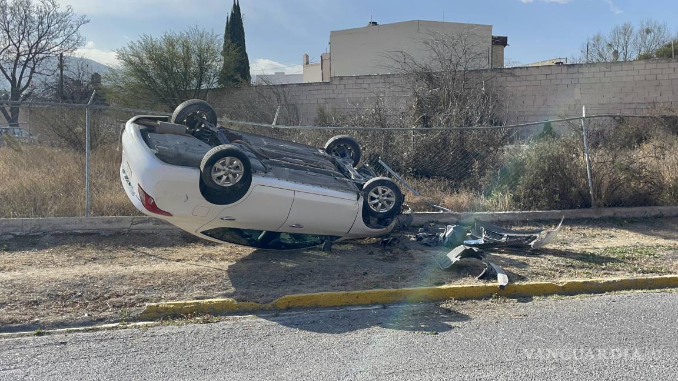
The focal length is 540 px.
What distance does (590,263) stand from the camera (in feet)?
22.6

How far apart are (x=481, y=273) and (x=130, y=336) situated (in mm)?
3803

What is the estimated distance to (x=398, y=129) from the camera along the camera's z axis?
9.48m

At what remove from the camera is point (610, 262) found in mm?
6941

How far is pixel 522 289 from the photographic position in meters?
5.90

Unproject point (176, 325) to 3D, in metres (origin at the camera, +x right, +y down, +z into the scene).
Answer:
(-1.53, 1.27, 5.03)

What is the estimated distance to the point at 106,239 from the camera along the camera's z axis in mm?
7645

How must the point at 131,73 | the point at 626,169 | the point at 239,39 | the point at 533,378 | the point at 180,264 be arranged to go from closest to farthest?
the point at 533,378 < the point at 180,264 < the point at 626,169 < the point at 131,73 < the point at 239,39

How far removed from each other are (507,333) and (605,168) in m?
5.91

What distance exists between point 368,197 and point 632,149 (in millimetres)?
5574

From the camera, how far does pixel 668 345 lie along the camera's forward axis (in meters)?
4.45

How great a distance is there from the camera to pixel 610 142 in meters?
9.55

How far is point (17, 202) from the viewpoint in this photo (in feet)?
26.7

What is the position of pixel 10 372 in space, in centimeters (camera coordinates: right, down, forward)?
(-245, 136, 400)

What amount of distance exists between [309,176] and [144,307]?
8.18ft

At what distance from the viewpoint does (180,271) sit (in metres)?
6.40

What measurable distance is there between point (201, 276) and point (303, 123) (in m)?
15.2

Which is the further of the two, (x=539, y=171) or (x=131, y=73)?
(x=131, y=73)

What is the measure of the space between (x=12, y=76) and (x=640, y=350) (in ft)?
94.6

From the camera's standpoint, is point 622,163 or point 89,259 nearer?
point 89,259

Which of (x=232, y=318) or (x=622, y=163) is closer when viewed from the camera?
(x=232, y=318)

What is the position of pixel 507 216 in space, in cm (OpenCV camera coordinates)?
(282, 44, 901)

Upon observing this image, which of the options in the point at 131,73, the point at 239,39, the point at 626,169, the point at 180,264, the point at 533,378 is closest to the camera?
the point at 533,378
